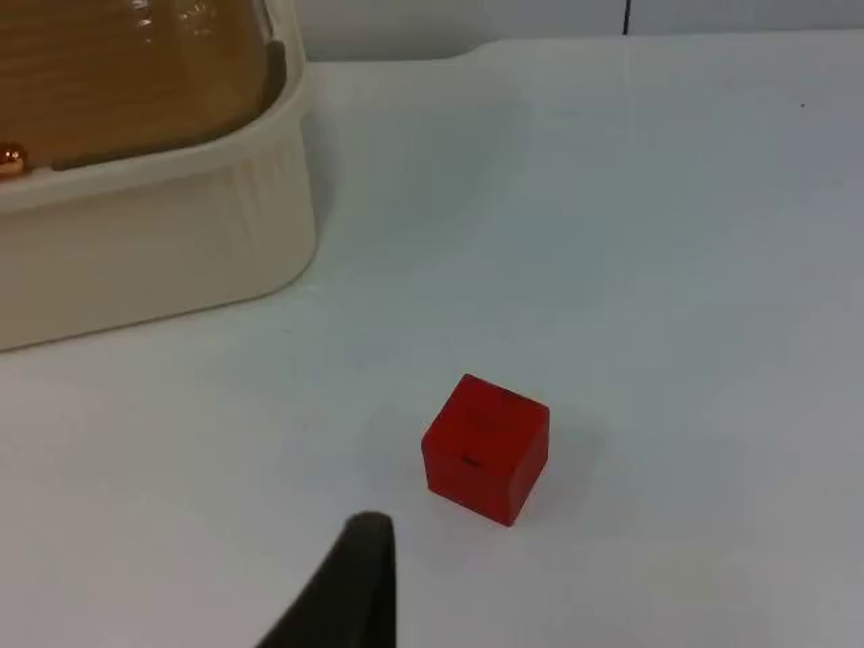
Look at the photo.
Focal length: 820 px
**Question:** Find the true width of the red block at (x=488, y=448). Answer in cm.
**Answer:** Maybe 6.5 centimetres.

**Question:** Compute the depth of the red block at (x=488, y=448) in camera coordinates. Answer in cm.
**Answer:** Close to 39.8 centimetres.

